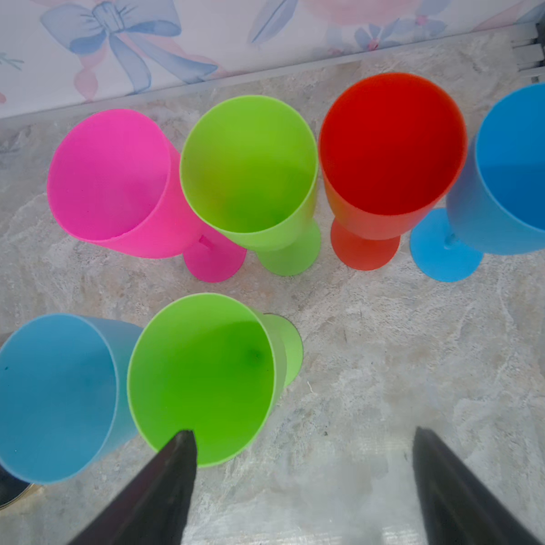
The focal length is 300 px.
Could you work out how far sideways the hand has to go to line up with the pink cup? A rough figure will do.
138 mm left

How far in the gripper's pointing direction does the pink cup lie beyond the fingertips? A rough figure will do.
roughly 169 mm

In the wrist-mounted camera's frame, is an up or a down shift needed to point at the pink cup?
up

